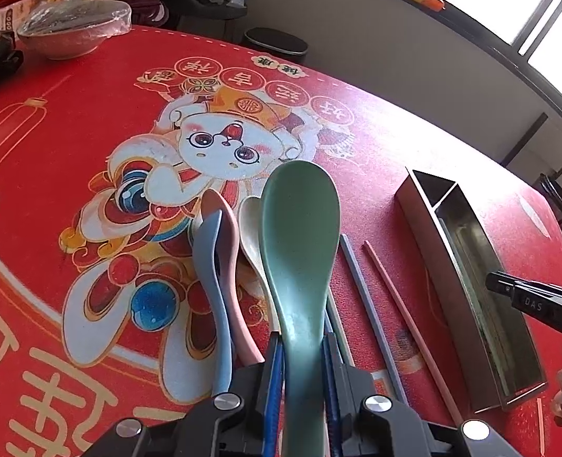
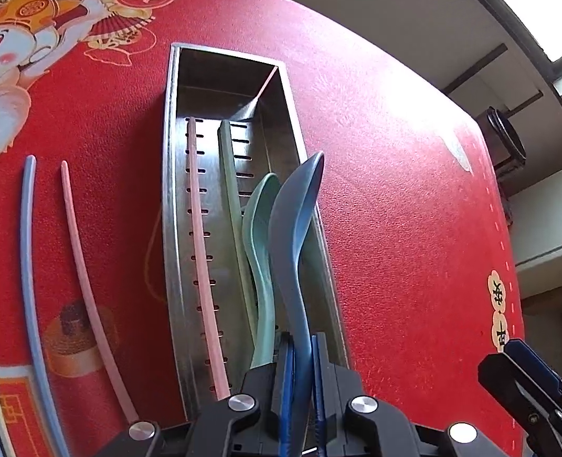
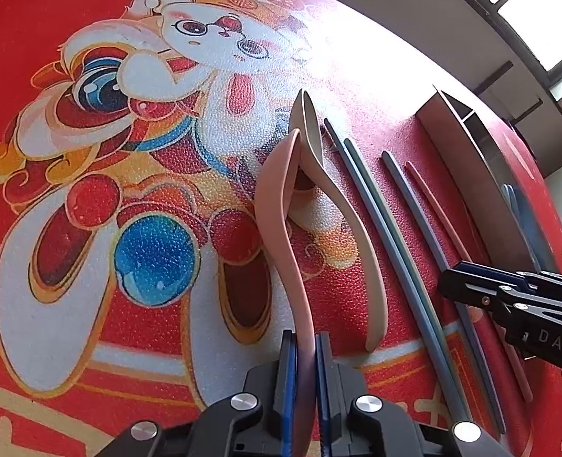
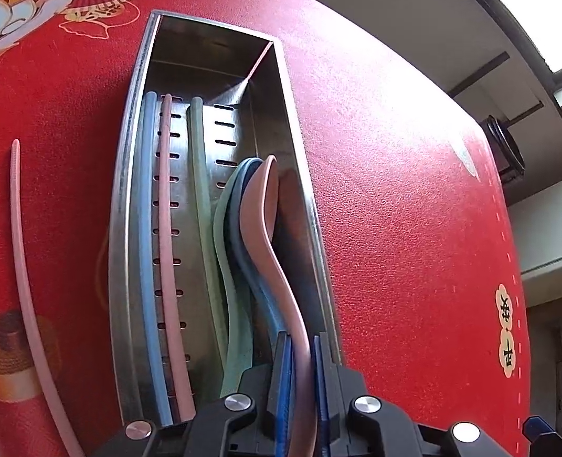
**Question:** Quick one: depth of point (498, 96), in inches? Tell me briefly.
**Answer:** In camera coordinates, point (498, 96) has a depth of 43.3 inches.

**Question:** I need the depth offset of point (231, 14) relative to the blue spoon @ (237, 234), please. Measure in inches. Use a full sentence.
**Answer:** The depth of point (231, 14) exceeds that of the blue spoon @ (237, 234) by 4.9 inches.

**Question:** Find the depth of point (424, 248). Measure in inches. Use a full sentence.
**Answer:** The estimated depth of point (424, 248) from the camera is 10.3 inches.

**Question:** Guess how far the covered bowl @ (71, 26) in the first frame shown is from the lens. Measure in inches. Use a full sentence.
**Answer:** Seen from the camera, the covered bowl @ (71, 26) in the first frame shown lies at a depth of 13.0 inches.

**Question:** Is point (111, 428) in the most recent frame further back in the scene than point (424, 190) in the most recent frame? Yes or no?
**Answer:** no

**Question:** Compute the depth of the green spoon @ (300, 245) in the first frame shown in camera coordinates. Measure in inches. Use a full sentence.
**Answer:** The estimated depth of the green spoon @ (300, 245) in the first frame shown from the camera is 5.0 inches.

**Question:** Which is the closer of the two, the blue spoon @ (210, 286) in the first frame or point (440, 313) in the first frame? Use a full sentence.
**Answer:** From the camera's viewpoint, the closer of the blue spoon @ (210, 286) in the first frame and point (440, 313) in the first frame is the blue spoon @ (210, 286) in the first frame.

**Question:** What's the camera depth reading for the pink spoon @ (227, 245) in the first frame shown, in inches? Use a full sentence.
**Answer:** From the lens, the pink spoon @ (227, 245) in the first frame shown is about 8.9 inches away.

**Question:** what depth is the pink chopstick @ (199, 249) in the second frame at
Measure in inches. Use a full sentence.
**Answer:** The pink chopstick @ (199, 249) in the second frame has a depth from the camera of 7.7 inches.

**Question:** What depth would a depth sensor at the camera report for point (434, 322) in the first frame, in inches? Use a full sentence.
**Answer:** The distance from the camera to point (434, 322) in the first frame is 10.7 inches.

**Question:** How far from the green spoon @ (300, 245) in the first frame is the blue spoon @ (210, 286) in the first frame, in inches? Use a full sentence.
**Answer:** Between the blue spoon @ (210, 286) in the first frame and the green spoon @ (300, 245) in the first frame, the distance is 4.1 inches.

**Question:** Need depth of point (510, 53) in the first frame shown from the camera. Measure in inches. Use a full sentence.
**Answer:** As far as I can tell, point (510, 53) in the first frame shown is 39.5 inches from the camera.

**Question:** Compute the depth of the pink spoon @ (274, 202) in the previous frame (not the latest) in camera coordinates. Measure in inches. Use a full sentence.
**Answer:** Along the camera's viewing axis, the pink spoon @ (274, 202) in the previous frame (not the latest) is 5.1 inches out.

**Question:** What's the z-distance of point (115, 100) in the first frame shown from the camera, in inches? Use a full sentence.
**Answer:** Measured from the camera, point (115, 100) in the first frame shown is 13.5 inches away.

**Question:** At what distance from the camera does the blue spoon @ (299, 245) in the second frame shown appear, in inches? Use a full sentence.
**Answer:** Measured from the camera, the blue spoon @ (299, 245) in the second frame shown is 4.7 inches away.

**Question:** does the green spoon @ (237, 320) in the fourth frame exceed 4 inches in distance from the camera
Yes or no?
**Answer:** yes

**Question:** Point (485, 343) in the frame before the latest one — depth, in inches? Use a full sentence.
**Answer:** The camera sees point (485, 343) in the frame before the latest one at a depth of 7.3 inches.

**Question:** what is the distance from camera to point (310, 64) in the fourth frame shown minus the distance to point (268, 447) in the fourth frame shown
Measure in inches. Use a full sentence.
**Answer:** Point (310, 64) in the fourth frame shown sits deeper in the scene than point (268, 447) in the fourth frame shown, by 9.0 inches.

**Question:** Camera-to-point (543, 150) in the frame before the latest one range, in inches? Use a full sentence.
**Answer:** The camera is separated from point (543, 150) in the frame before the latest one by 57.1 inches.

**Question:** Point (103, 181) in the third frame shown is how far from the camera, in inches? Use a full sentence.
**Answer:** The distance from the camera to point (103, 181) in the third frame shown comes out to 4.9 inches.

